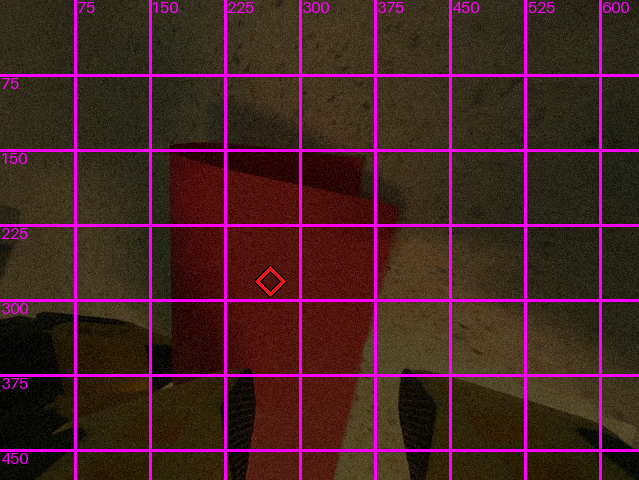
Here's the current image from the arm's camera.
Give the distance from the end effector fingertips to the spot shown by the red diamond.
5.9 cm.
